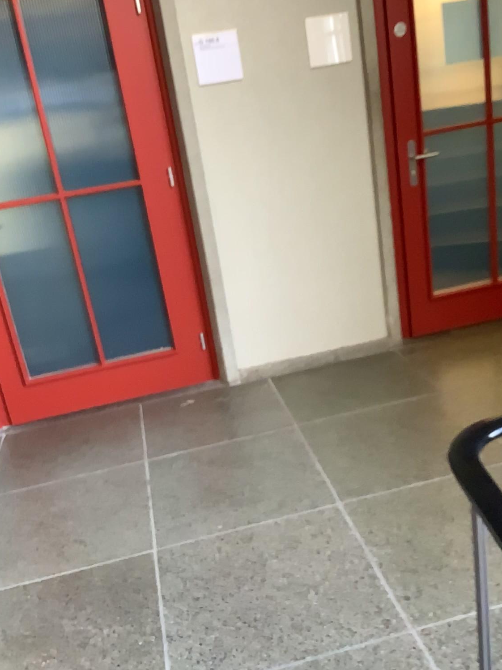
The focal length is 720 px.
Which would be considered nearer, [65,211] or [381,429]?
[381,429]

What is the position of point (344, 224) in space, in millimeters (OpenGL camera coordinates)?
(484, 572, -3733)

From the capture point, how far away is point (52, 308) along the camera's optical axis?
3.63 m

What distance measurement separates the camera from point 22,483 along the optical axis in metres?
3.16

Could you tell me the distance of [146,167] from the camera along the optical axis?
3.51 m

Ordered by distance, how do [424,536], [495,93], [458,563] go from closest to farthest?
[458,563] < [424,536] < [495,93]

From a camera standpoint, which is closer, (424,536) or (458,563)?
(458,563)

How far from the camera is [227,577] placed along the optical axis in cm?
235

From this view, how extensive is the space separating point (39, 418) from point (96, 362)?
1.36 ft

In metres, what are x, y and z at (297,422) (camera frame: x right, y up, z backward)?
(0.21, -0.40, -3.31)

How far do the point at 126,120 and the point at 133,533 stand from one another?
1.91 meters

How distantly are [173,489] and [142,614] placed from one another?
0.71 m

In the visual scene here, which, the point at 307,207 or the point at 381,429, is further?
the point at 307,207

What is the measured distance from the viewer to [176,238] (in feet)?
12.0

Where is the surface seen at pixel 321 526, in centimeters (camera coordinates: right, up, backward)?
(25, -67, -254)

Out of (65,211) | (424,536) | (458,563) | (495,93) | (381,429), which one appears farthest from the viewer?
(495,93)

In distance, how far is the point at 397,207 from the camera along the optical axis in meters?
3.77

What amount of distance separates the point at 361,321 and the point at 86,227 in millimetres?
1519

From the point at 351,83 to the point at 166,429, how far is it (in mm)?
1901

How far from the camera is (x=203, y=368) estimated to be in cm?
389

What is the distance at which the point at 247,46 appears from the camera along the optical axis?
3.37 metres

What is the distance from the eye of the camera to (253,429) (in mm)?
3305

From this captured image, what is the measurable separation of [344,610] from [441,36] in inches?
112
